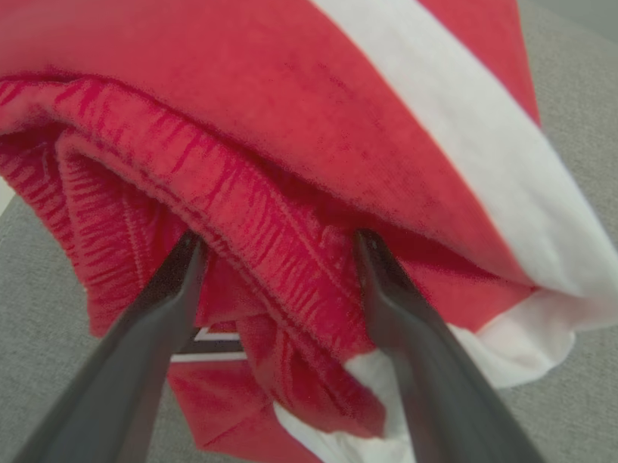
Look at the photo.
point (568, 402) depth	17.0 centimetres
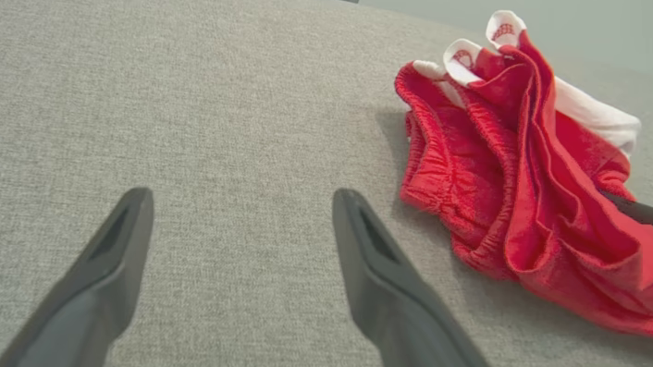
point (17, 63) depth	20.6 centimetres
